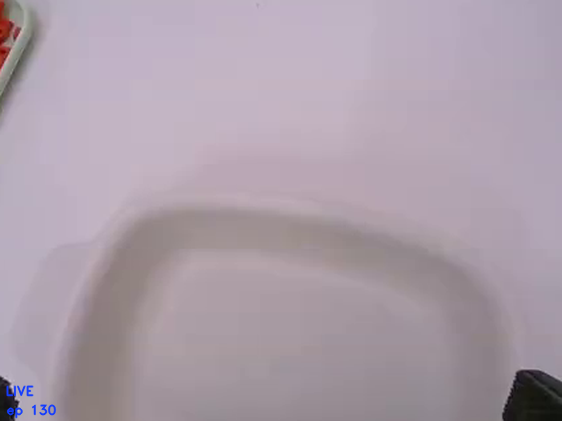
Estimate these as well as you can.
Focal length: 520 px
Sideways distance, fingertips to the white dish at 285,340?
Right: 1.1 cm.

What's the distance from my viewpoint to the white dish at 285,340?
Roughly 25.3 cm.

